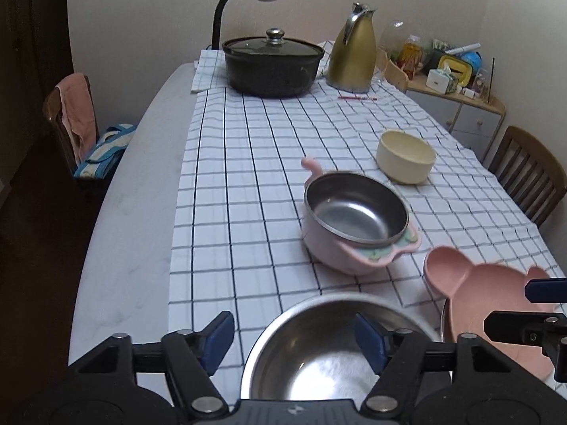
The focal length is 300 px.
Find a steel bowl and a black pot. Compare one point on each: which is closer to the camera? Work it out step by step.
Steel bowl: at (357, 207), depth ≈ 39.0 cm
Black pot: at (273, 66), depth ≈ 61.0 cm
Comparison: 39.0 < 61.0
Closer to the camera: steel bowl
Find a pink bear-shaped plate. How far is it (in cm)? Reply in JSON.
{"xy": [478, 290], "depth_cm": 31.6}
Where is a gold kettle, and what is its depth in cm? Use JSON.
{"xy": [352, 60], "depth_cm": 73.7}
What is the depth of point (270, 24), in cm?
92.4
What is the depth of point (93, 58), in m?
0.82
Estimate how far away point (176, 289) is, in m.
0.31
